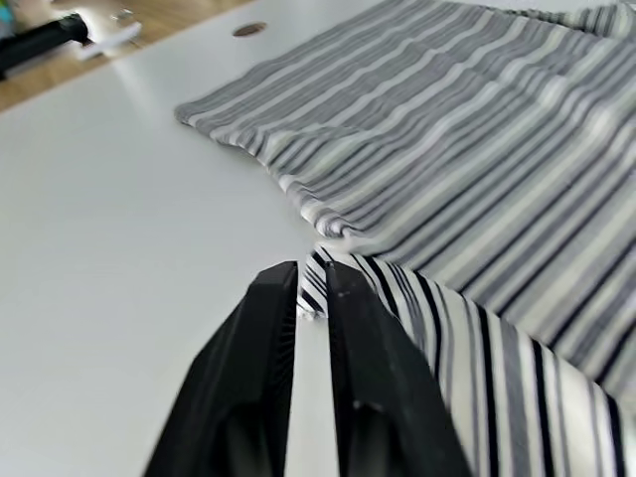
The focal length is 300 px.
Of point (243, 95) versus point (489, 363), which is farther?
point (243, 95)

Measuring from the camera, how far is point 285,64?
1.080 ft

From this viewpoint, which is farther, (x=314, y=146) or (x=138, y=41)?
(x=138, y=41)

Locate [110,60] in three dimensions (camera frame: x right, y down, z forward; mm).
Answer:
(-301, -279, 425)

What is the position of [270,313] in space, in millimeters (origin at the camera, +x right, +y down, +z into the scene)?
(-12, 13, 67)

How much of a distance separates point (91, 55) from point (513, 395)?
25.98 inches

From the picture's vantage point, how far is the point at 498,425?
110mm

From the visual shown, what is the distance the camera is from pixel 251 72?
0.329m

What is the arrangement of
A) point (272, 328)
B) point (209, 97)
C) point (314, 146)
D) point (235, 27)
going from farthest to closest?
point (235, 27), point (209, 97), point (314, 146), point (272, 328)

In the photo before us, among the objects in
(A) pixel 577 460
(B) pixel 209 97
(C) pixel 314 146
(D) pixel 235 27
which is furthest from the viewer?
(D) pixel 235 27

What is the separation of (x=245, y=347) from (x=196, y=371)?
1.0 cm

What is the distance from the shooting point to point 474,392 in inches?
4.62

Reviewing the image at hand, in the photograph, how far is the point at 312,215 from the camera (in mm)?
190

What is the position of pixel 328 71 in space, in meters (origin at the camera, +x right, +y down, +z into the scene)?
(0.006, -0.189, 0.307)

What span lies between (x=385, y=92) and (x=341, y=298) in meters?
0.257

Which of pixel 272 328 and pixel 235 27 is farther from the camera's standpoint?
pixel 235 27

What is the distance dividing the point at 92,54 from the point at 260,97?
37.8 centimetres

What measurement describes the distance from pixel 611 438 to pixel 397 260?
0.104m

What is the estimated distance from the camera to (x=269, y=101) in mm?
286

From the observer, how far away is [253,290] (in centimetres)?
7.5

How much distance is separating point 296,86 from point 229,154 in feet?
0.350

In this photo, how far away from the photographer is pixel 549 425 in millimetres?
107

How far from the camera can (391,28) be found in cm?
34.6
